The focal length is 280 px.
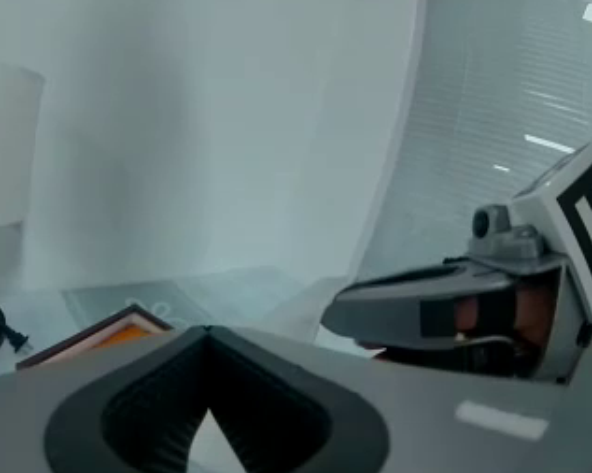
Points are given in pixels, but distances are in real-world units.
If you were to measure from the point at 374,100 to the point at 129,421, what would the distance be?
105.2 centimetres

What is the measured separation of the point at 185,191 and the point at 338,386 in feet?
2.030

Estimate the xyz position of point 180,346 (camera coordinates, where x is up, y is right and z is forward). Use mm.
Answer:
(-39, -38, 90)

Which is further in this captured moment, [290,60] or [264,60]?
[290,60]

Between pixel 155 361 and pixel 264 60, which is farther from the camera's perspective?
pixel 264 60

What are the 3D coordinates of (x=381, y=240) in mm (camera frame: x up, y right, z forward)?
(-15, 279, 944)

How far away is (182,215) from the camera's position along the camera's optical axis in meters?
0.633

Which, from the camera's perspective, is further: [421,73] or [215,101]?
[421,73]

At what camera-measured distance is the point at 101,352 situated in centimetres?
7.5

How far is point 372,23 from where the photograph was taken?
90.0 centimetres

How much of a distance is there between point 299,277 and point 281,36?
797mm

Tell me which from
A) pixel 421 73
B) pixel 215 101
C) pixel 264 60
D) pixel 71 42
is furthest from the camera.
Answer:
pixel 421 73

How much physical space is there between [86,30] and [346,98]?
0.856 metres

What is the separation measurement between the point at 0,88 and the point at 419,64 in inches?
43.58

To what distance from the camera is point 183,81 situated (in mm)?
494

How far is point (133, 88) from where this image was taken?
0.408m

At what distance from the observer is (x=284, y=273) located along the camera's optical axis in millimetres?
1068

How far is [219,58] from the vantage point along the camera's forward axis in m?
0.547

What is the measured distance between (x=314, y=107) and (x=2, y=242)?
3.243 feet

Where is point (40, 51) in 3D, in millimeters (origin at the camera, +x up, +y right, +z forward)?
(271, -361, 245)

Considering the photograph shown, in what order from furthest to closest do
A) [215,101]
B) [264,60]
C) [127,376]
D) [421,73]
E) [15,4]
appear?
[421,73], [264,60], [215,101], [15,4], [127,376]

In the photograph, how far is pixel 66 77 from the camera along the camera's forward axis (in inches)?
11.71

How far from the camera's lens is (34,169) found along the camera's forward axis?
0.311 meters
